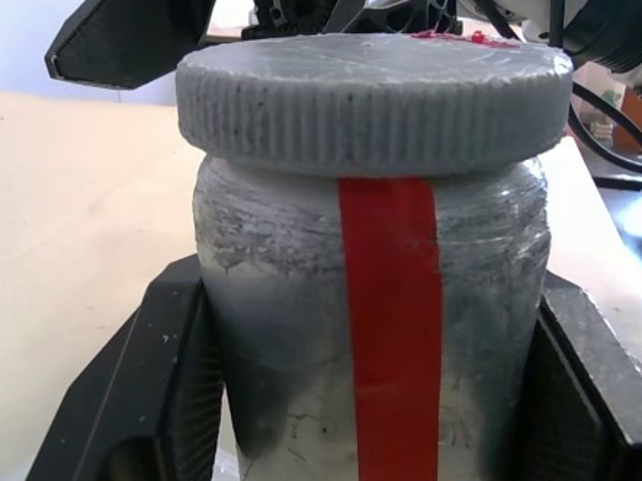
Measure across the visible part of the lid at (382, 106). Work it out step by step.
Actual size ≈ 4.4 cm
Opposite edges: (177, 106), (567, 106)
Apparent size = 567 - 177 = 390 px
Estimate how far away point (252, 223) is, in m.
0.064
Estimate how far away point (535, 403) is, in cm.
7.1
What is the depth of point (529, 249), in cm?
6.5
